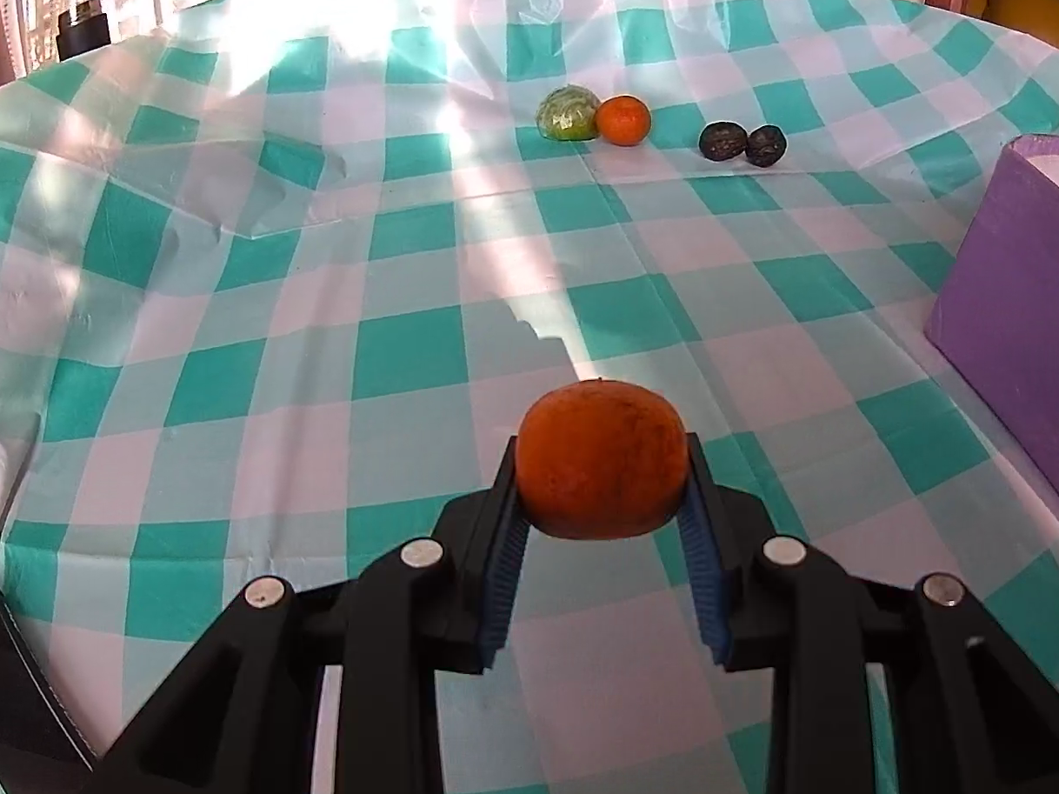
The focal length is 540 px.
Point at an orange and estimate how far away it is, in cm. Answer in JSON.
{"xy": [601, 449], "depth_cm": 9.4}
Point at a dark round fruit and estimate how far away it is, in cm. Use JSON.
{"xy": [722, 139], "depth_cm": 40.6}
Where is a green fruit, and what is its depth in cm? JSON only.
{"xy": [567, 111], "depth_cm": 42.4}
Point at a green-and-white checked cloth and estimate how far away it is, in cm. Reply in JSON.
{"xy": [253, 280], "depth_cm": 28.8}
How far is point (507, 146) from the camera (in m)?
0.431
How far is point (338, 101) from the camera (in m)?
0.399
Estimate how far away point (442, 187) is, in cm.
37.5
